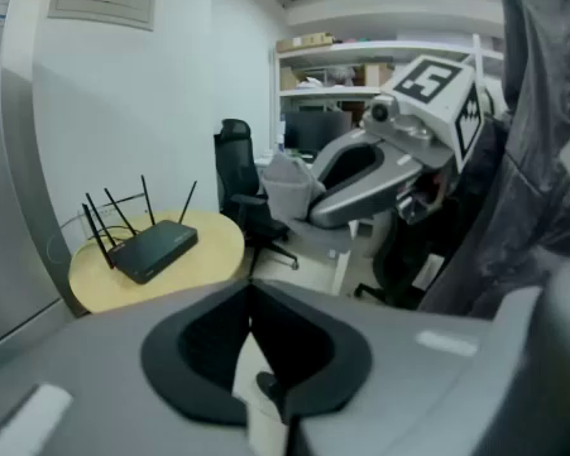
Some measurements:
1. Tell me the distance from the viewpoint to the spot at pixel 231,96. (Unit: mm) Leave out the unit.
1153
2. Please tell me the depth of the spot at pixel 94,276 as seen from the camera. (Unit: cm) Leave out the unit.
36.6
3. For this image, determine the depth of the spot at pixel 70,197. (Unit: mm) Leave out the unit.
429
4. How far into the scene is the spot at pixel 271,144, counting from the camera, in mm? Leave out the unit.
1887
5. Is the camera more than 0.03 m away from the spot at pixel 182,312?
Yes
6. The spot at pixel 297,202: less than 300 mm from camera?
Yes
